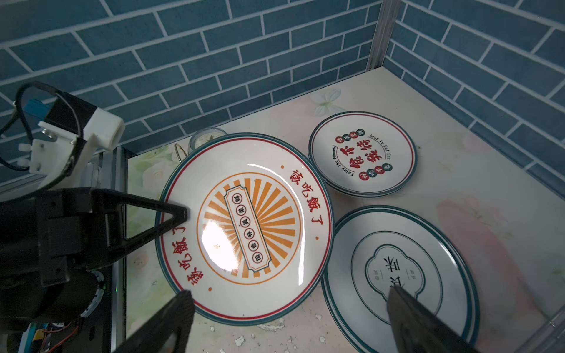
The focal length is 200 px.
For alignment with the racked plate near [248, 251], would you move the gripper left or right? Left, judging by the image.
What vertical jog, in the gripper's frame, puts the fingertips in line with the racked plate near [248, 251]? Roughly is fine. Go 9 centimeters down.
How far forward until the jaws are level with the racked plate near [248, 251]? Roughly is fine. 12 centimeters along the approach axis.
